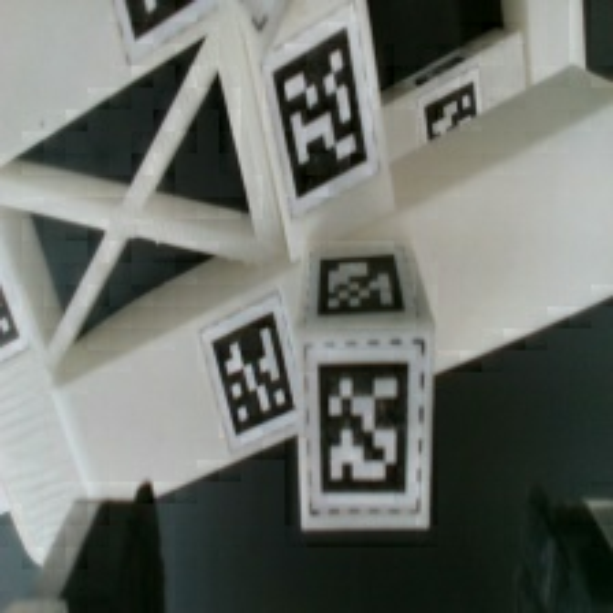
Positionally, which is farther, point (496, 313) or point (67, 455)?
point (67, 455)

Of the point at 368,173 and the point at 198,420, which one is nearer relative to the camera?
the point at 368,173

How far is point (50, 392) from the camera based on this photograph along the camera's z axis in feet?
0.466

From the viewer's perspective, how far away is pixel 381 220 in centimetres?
11.9

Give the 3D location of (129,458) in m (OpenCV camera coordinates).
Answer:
(-0.060, 0.029, 0.143)

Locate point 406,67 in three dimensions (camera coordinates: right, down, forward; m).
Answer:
(0.045, -0.063, 0.205)

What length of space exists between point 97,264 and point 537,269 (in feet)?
0.426

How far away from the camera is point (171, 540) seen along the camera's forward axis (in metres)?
0.254

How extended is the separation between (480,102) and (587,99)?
78 mm

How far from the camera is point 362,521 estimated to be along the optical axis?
4.14 inches

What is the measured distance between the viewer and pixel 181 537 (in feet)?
0.832

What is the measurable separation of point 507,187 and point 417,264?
1.01 inches

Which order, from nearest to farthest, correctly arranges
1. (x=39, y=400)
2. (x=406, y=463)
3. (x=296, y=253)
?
(x=406, y=463)
(x=296, y=253)
(x=39, y=400)

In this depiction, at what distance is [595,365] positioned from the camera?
0.236m

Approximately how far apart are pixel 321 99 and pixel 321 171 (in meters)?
0.011

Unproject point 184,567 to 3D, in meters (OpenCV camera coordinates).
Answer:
(-0.075, 0.089, 0.259)

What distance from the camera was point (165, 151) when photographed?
5.00 inches

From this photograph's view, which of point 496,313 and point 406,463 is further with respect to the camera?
point 496,313

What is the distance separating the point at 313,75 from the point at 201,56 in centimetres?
3.0

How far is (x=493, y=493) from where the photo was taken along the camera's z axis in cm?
25.9

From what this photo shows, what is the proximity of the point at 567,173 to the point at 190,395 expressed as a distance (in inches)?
4.48

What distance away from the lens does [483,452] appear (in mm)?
253

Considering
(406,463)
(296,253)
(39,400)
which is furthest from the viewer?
(39,400)
